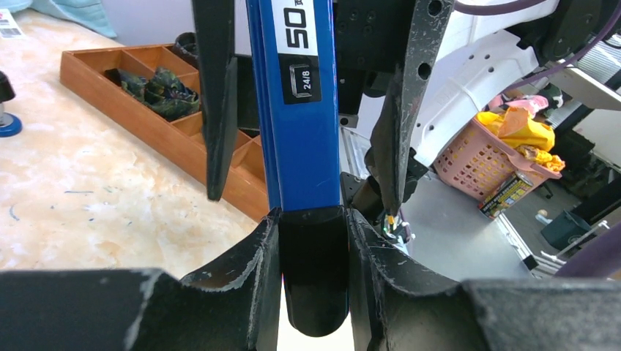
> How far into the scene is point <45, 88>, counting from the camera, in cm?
about 41.4 centimeters
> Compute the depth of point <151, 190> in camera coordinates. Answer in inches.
about 14.9 inches
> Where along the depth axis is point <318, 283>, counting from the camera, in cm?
about 12.6 centimeters
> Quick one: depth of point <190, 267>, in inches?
about 13.0 inches
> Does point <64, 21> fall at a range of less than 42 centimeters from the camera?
no
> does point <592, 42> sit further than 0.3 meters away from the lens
yes
